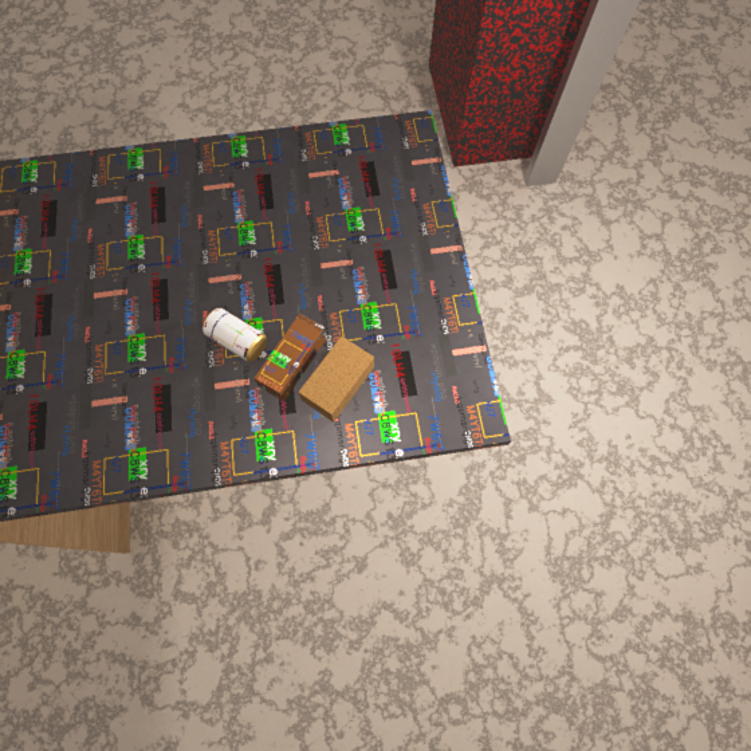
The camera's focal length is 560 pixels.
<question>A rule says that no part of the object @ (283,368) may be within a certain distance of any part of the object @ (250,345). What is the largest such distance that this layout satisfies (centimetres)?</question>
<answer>3.8 cm</answer>
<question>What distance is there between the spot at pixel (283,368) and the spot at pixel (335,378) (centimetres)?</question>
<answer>10.8 cm</answer>
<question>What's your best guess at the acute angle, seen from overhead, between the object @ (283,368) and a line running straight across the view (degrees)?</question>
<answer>60 deg</answer>
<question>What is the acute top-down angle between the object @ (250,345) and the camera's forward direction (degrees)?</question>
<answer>58 deg</answer>
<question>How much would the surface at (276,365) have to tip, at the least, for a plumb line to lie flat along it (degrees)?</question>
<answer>90 deg</answer>
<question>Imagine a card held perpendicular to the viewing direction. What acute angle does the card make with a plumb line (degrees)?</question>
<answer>70 deg</answer>
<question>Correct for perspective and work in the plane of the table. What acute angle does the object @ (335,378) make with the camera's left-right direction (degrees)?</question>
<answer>55 deg</answer>
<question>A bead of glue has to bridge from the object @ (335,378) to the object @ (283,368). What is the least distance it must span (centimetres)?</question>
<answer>3.0 cm</answer>
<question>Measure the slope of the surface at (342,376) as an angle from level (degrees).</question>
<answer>0 deg</answer>
